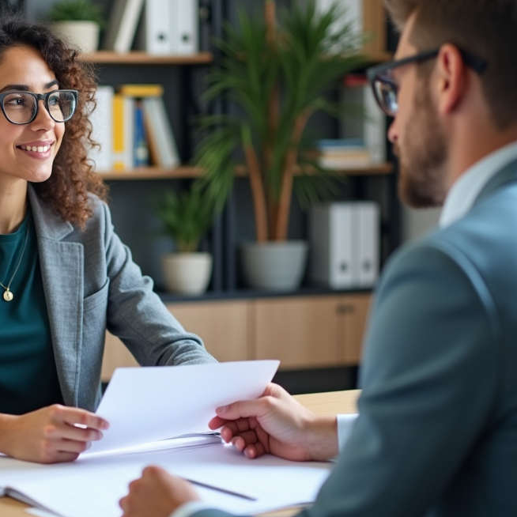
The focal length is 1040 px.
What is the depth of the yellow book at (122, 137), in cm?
386.1
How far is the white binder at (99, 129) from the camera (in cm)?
381.8
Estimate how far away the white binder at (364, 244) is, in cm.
421.5
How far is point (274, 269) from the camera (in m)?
4.05
